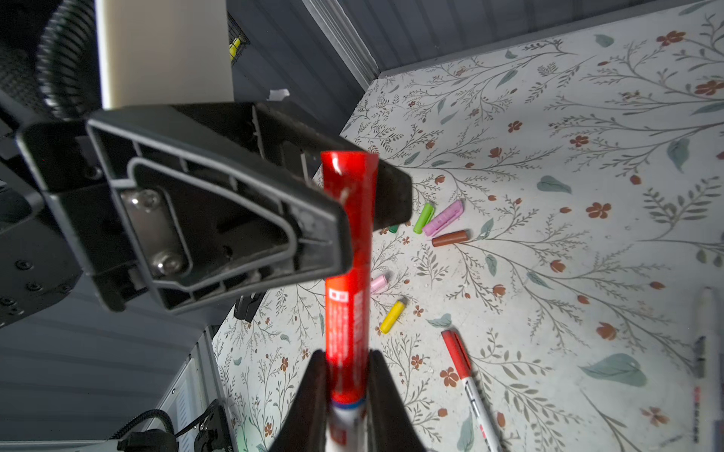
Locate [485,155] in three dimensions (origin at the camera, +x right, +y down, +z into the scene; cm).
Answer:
(18.1, -8.0, 33.4)

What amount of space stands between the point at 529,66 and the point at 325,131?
40.4 cm

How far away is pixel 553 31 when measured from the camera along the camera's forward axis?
36.4 cm

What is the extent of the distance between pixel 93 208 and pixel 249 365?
0.439m

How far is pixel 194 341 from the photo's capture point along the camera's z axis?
0.613 meters

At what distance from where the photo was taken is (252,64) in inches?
21.20

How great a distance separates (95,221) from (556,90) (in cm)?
43.9

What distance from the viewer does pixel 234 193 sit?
6.6cm

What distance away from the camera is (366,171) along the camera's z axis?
67mm

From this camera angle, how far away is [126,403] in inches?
22.07

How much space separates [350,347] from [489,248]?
255 millimetres

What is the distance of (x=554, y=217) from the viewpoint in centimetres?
25.1

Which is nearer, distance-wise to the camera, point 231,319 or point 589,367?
point 589,367

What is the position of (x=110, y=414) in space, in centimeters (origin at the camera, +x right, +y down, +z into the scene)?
(-51.5, 39.5, 54.7)

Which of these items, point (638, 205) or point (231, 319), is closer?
point (638, 205)

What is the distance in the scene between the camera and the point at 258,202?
0.211ft

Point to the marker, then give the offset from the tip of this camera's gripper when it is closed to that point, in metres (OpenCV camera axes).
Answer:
(344,313), offset (0.000, -0.025, -0.020)

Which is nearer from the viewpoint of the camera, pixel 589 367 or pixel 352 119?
pixel 589 367
